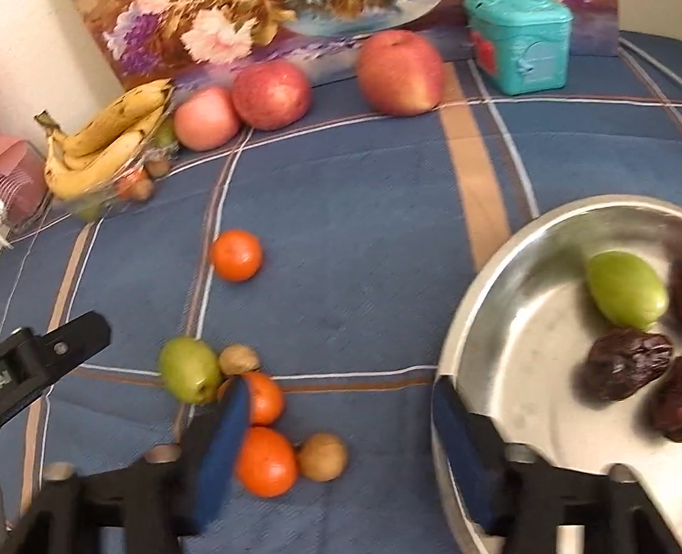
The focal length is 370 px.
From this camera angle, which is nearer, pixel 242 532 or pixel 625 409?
pixel 625 409

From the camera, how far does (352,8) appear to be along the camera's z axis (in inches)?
11.25

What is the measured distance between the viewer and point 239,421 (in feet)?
0.320

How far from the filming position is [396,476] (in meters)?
0.163

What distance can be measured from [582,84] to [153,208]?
0.437 meters

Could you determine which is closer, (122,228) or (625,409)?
(625,409)

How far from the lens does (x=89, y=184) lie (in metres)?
0.319

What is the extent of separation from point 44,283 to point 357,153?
1.365 ft

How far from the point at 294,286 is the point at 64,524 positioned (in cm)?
19.8

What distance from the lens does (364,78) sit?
26.6 cm

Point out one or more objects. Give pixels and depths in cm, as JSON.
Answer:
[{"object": "blue plaid cloth", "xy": [370, 212], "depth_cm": 24.3}, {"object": "steel plate", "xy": [580, 436], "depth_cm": 14.4}, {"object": "green fruit", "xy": [189, 369], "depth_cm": 19.6}]

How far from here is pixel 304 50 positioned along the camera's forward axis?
12.81 inches

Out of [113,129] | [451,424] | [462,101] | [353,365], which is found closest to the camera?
[451,424]

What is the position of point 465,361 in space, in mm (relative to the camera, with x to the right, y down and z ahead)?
(57, 39, 159)

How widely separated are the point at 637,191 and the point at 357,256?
0.200 m

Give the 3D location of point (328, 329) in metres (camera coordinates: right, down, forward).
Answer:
(-0.008, 0.031, 0.215)

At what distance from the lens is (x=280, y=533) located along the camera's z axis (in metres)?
0.163

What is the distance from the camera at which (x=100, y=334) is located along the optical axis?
5.41 inches
